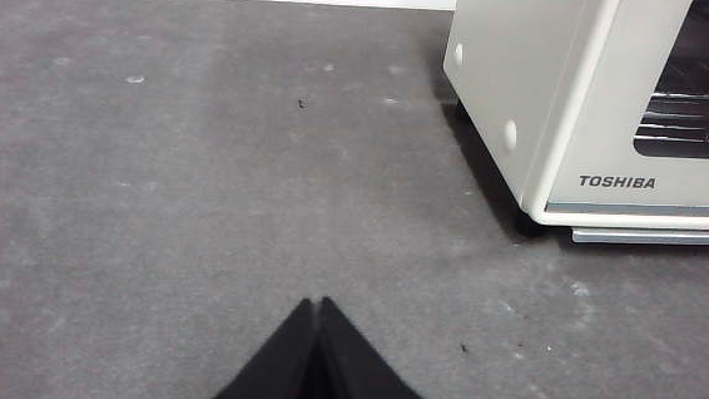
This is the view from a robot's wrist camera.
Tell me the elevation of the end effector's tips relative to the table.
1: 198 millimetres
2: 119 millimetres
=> 2: 119 millimetres
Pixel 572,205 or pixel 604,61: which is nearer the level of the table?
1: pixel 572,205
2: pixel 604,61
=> 1: pixel 572,205
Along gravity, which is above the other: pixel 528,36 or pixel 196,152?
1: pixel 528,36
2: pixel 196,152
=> 1: pixel 528,36
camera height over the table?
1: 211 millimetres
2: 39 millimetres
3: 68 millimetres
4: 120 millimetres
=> 1: 211 millimetres
